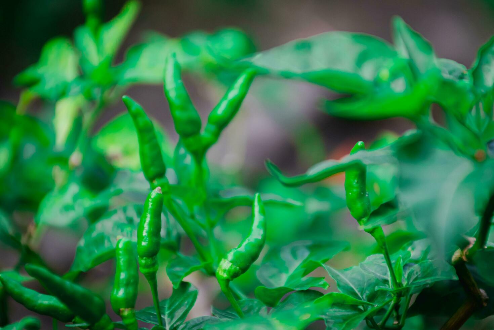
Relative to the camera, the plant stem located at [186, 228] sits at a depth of 27.2 cm.
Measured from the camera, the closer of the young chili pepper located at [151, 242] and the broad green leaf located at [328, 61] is the young chili pepper.
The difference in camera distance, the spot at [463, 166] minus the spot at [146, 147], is -3.8 cm.
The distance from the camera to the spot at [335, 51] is 29.7 cm.
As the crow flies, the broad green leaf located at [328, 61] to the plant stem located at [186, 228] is 9.6 cm.
